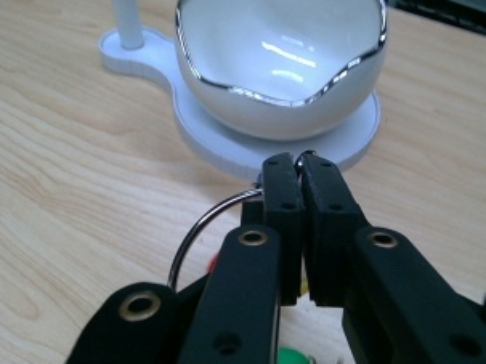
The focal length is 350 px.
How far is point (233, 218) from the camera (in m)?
0.225
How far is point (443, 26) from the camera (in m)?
0.412
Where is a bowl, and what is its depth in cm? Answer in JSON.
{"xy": [281, 42], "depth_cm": 28.4}
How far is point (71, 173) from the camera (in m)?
0.237
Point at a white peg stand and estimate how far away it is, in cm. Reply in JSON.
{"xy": [138, 55], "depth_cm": 30.6}
